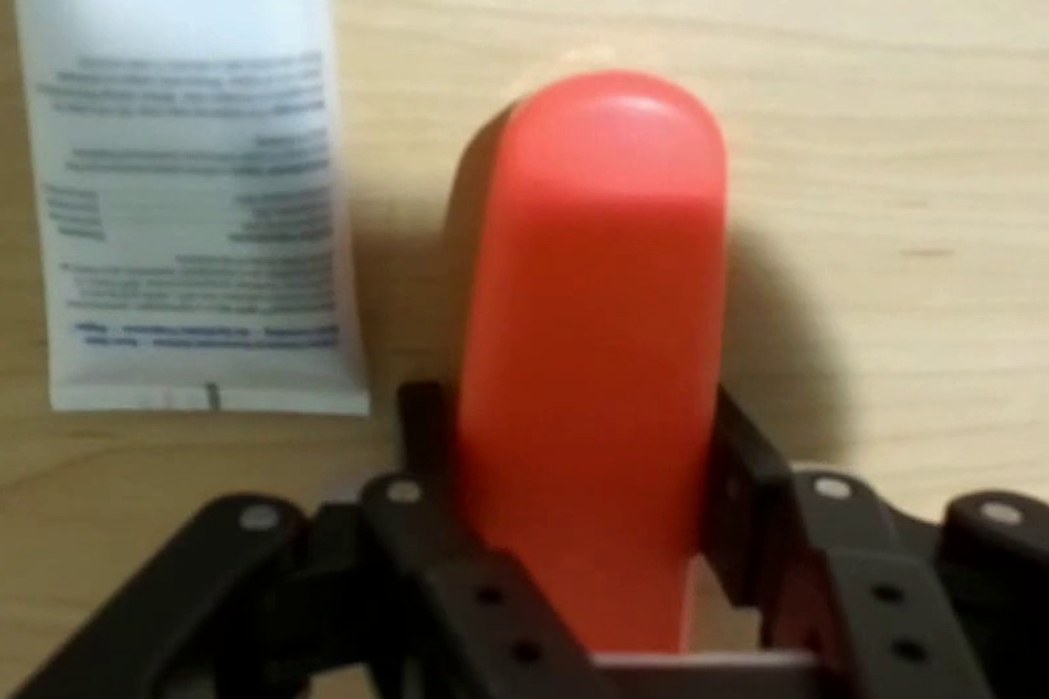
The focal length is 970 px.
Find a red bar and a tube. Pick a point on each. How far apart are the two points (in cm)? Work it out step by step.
Red bar: pixel (602, 310), depth: about 14.4 cm
Tube: pixel (188, 165), depth: about 13.3 cm
Gap across the image: about 6.2 cm
Depth gap = 14.4 - 13.3 = 1.1 cm
Distance = sqrt(gap across the image^2 + depth gap^2) = sqrt(6.2^2 + 1.1^2) = 6.3 cm
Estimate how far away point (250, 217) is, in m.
0.138
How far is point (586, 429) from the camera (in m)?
0.148
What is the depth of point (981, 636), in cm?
11.7
